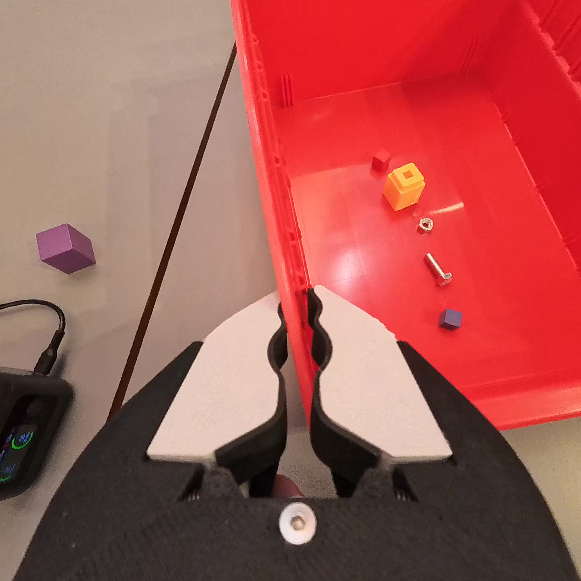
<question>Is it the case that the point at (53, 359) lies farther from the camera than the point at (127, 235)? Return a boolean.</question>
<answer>false</answer>
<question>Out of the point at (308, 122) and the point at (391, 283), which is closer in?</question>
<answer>point at (391, 283)</answer>
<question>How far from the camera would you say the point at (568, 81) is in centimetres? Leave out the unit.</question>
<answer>19.8</answer>
